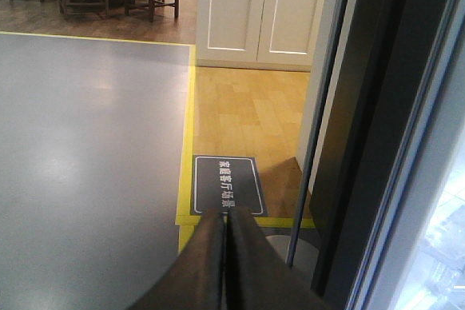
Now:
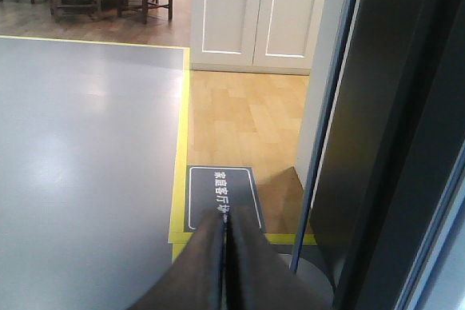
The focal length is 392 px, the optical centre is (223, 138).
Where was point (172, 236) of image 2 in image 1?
[179, 218]
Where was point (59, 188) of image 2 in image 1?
[72, 174]
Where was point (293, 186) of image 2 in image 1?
[294, 175]
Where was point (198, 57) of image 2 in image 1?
[204, 54]
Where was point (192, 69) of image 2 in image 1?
[197, 65]
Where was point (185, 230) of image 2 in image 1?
[191, 213]
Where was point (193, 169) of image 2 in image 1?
[199, 159]
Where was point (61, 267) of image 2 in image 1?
[76, 245]
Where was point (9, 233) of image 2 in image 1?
[27, 214]
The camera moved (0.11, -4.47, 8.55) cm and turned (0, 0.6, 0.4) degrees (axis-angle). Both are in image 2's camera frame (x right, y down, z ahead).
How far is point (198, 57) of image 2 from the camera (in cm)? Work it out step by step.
Match in image 1: (204, 54)
Lens distortion: small
With the camera's turn undone = (204, 54) rotated by (0, -0.6, -0.4) degrees = (199, 54)
Shift in y = 54 − 57 = -3 px, too small to triangulate
Depth by eye ≈ 308.5 cm
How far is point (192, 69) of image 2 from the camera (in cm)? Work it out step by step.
Match in image 1: (197, 65)
Lens distortion: small
With the camera's turn undone = (197, 65) rotated by (0, -0.6, -0.4) degrees = (192, 65)
Shift in y = 65 − 69 = -4 px, too small to triangulate
Depth by eye ≈ 311.3 cm
